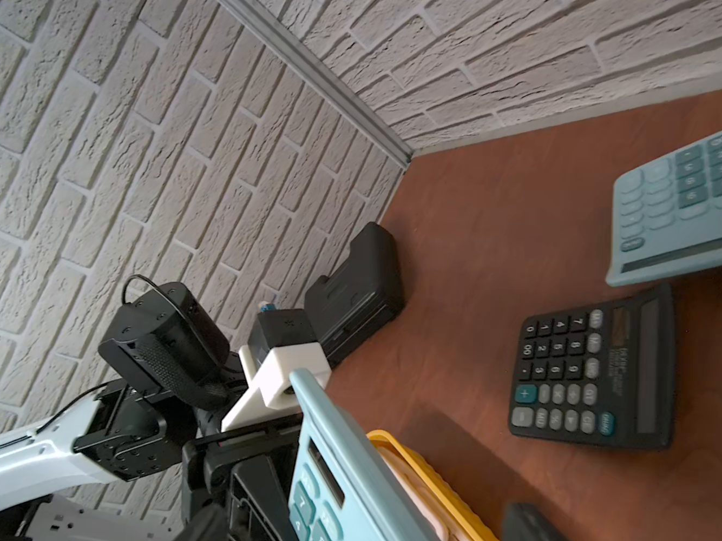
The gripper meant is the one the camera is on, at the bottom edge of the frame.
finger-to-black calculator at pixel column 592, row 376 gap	11.1 in
